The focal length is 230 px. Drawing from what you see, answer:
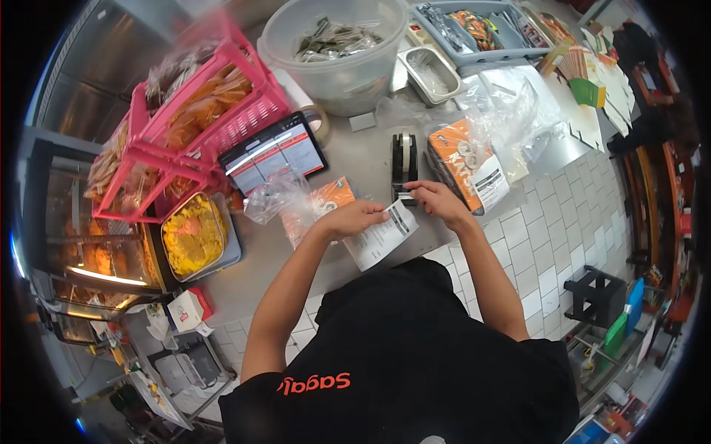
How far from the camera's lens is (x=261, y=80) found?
36.5 centimetres

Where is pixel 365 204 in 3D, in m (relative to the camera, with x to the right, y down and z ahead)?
(0.008, -0.024, 0.429)

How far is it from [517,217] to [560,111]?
1.020 metres

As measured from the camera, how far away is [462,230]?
39.4 centimetres

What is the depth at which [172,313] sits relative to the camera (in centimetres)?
54.5

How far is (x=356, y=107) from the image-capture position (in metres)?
0.514

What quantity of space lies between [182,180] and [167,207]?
21.6 cm

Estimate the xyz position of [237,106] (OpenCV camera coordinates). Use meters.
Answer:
(-0.261, -0.233, 0.389)

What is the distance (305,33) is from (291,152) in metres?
0.322

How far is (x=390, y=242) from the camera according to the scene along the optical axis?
449mm

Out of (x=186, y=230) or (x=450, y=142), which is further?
(x=186, y=230)

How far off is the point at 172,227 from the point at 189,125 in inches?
14.83

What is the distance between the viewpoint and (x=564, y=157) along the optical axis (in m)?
0.522

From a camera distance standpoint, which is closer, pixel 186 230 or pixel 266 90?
pixel 266 90

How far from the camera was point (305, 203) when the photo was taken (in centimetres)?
47.2

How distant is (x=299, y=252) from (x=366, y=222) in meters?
0.129

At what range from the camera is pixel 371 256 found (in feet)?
1.446

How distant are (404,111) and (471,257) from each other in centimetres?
34.5

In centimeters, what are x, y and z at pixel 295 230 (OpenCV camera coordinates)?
(-14.9, 2.9, 50.2)

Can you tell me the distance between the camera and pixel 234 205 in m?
0.593
